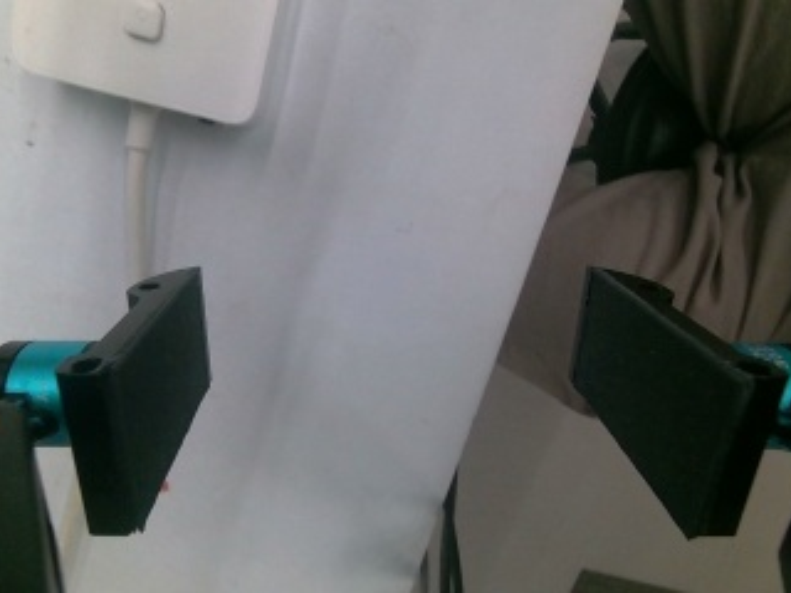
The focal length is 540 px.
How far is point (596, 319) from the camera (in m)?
0.109
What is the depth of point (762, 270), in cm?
37.4
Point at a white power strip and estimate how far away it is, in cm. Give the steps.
Pixel: (171, 55)
Opposite edges: (18, 61), (265, 61)
Size in pixels = 265 - 18 = 247 px
True size ≈ 8.4 cm
Distance = focal length · true size / size in pixels = 540 · 8.4 / 247 = 18.4 cm
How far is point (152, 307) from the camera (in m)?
0.089
